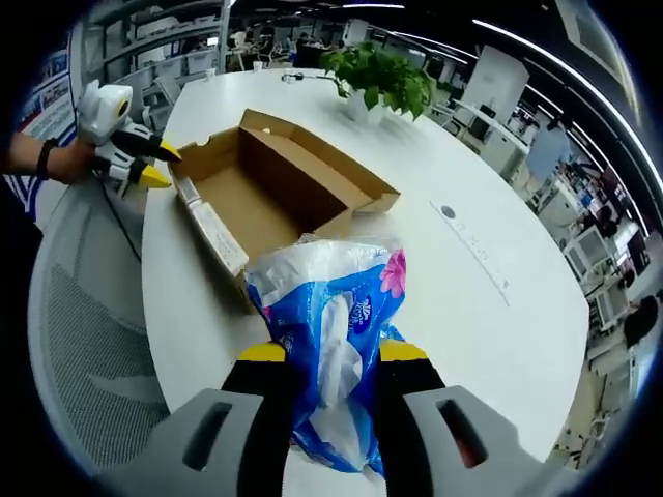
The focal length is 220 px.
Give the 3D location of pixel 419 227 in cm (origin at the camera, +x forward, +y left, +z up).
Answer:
(39.5, -16.5, 3.4)

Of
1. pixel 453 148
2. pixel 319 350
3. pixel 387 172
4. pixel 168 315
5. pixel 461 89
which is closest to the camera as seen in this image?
pixel 319 350

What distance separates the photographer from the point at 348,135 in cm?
57.8

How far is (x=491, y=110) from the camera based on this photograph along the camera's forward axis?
3.08 meters

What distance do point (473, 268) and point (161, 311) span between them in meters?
0.53

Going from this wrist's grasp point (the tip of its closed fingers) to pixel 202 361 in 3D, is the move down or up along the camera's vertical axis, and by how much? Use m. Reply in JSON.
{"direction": "down", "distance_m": 0.083}

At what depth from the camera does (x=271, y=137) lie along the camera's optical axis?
15.94 inches

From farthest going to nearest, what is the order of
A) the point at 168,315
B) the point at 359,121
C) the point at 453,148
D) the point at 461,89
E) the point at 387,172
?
the point at 461,89 → the point at 453,148 → the point at 359,121 → the point at 387,172 → the point at 168,315

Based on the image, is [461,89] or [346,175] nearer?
[346,175]

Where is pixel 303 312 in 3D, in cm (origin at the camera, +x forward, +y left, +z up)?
(8.3, 1.2, -2.7)

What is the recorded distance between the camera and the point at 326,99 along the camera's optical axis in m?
0.78

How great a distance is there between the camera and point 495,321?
298 mm

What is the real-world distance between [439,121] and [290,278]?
138.53 inches

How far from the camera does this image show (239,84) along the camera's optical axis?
2.812 feet

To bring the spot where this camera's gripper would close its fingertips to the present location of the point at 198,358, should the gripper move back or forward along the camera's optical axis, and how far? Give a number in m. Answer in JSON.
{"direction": "forward", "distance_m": 0.071}

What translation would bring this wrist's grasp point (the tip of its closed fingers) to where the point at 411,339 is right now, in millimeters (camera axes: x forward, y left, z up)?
(136, -96, -73)

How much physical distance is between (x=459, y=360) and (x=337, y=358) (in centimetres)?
28.3

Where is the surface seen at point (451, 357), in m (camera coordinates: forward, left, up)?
(0.252, -0.172, -0.163)

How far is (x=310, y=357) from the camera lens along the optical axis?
0.08 m

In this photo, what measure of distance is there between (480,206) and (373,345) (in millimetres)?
592

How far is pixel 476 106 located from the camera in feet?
11.22

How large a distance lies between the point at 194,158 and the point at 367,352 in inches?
16.11

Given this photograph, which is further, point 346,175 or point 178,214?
point 346,175

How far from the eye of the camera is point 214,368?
0.20m

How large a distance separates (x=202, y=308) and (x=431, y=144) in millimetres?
821

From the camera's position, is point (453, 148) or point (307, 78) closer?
point (453, 148)

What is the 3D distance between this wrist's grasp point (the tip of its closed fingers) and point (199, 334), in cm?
20.4
